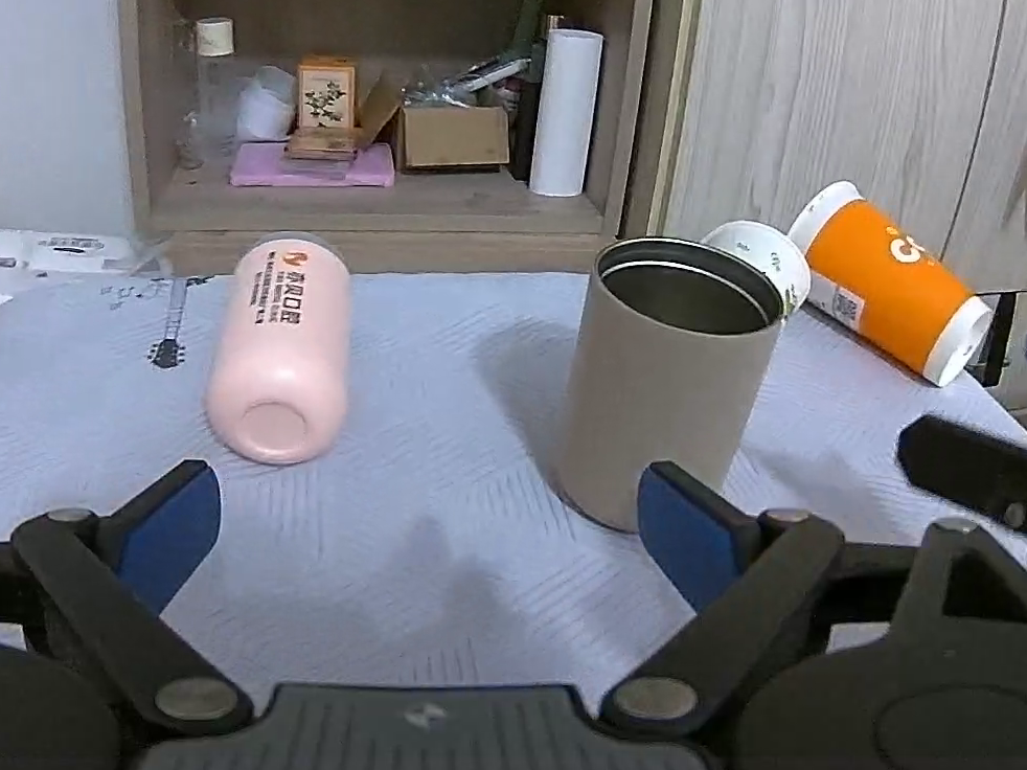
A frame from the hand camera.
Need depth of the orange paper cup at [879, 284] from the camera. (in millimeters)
About 416 mm.

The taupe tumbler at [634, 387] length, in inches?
close to 4.6 in

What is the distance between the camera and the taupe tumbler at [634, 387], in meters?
The taupe tumbler at [634, 387] sits about 0.268 m away.

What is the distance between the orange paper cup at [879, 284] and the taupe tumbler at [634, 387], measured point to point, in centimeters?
The distance is about 25.4 cm.

